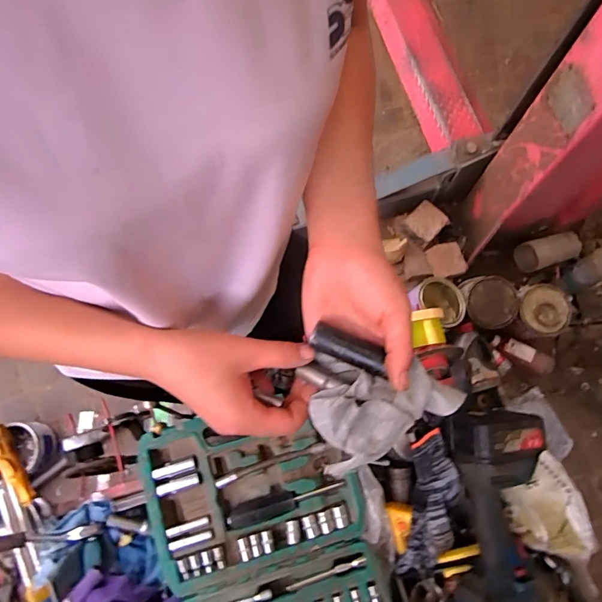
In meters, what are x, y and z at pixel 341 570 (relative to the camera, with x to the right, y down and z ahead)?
(0.048, 0.322, 0.506)

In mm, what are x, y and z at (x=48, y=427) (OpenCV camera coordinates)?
(-732, 368, 1230)

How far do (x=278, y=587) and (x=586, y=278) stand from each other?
1282 millimetres

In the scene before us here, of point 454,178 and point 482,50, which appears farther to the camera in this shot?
point 482,50

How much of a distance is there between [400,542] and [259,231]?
0.460 meters

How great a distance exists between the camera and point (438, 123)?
163.6cm

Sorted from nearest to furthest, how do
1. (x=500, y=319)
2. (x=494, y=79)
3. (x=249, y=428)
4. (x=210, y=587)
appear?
(x=249, y=428) → (x=210, y=587) → (x=500, y=319) → (x=494, y=79)

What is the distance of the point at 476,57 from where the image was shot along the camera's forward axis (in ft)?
5.959

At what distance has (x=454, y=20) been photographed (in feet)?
6.299

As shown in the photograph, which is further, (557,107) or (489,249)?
(489,249)

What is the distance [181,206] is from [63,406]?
4.188 ft

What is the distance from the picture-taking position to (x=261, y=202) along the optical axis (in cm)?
27.0

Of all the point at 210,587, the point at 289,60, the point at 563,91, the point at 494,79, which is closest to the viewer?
the point at 289,60

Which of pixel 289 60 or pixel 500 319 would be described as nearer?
pixel 289 60

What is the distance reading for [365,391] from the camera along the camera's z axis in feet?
1.036

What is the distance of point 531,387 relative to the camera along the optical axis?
4.164 feet

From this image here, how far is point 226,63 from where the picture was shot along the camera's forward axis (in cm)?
18.9

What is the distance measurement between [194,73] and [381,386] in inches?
9.53

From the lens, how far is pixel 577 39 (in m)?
0.886

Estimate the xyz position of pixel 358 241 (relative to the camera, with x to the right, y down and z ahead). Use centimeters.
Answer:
(4.4, -4.6, 32.4)

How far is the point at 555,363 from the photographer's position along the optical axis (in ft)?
4.346

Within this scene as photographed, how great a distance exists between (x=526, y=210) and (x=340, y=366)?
1165 mm

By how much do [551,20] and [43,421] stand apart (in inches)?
99.47
